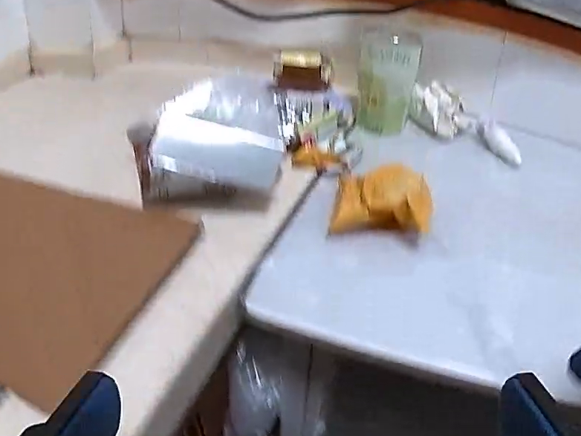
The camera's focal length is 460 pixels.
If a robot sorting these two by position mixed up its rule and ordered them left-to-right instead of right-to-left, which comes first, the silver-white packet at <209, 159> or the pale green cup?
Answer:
the silver-white packet
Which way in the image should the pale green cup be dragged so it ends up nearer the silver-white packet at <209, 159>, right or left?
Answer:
left
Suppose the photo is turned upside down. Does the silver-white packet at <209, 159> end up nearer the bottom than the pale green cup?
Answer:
no
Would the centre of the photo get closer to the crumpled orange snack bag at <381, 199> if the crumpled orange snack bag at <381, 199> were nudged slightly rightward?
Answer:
no
